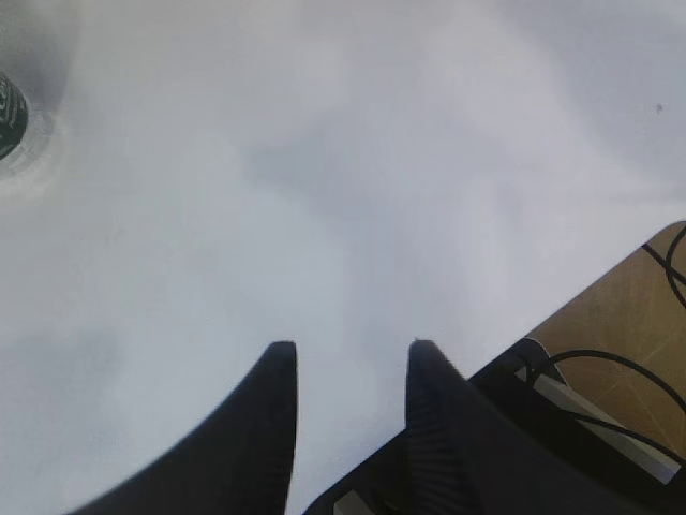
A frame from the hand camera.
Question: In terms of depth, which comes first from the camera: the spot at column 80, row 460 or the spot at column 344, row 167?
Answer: The spot at column 80, row 460.

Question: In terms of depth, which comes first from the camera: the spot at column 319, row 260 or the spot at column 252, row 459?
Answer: The spot at column 252, row 459.

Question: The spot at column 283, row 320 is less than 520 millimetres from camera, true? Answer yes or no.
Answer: Yes.

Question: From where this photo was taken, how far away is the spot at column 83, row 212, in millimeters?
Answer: Roughly 321 millimetres.

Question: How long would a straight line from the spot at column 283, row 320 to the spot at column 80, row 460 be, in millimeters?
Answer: Roughly 133 millimetres.

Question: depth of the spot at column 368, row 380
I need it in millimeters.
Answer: Roughly 325 millimetres.

